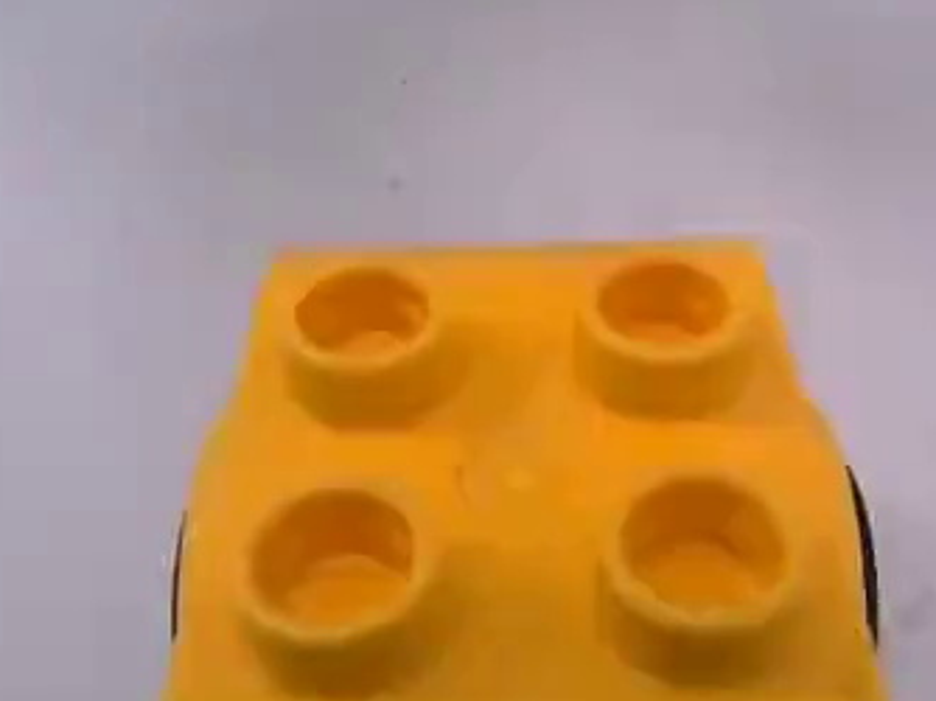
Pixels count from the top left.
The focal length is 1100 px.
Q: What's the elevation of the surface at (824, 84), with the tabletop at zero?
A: 0.0 centimeters
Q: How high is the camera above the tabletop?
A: 10.7 centimeters
